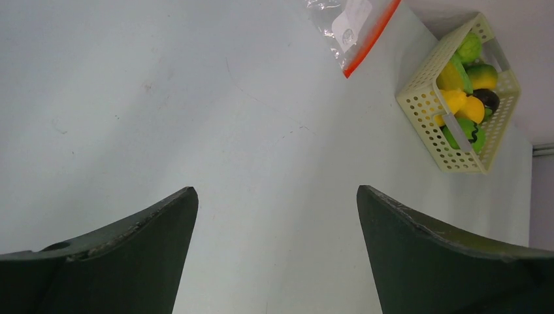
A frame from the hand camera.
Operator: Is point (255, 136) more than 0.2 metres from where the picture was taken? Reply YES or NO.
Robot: YES.
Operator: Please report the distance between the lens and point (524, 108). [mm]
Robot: 740 millimetres.
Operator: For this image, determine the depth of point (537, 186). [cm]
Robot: 82.4 centimetres.
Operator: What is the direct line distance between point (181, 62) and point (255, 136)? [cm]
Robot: 12.5 centimetres.
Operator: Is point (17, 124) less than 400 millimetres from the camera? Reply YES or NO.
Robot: YES.
